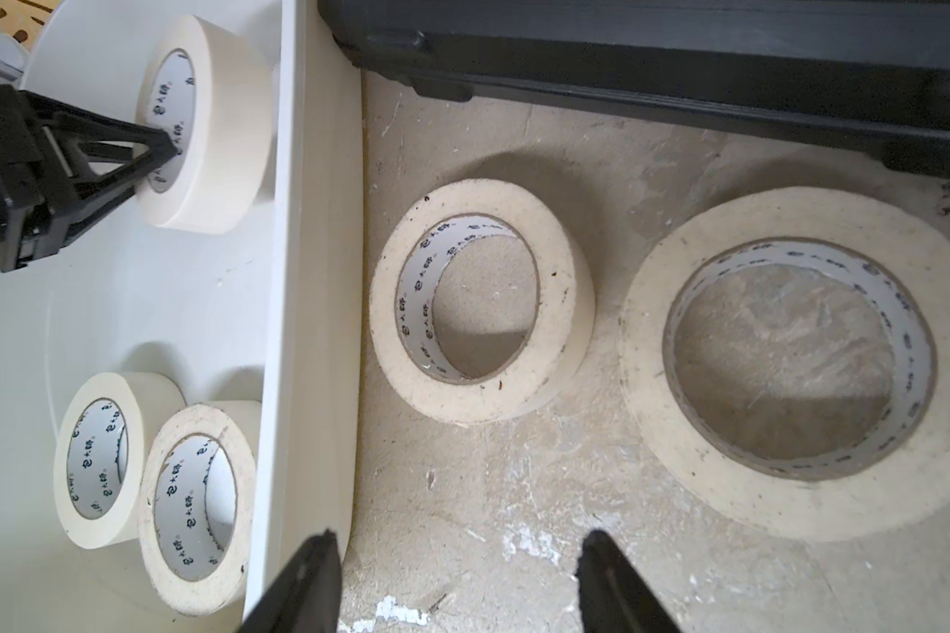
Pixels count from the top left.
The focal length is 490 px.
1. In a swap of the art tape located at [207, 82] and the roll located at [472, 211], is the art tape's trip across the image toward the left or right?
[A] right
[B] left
A
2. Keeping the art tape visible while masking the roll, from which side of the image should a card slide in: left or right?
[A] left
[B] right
B
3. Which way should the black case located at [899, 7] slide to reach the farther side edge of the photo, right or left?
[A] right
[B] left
B
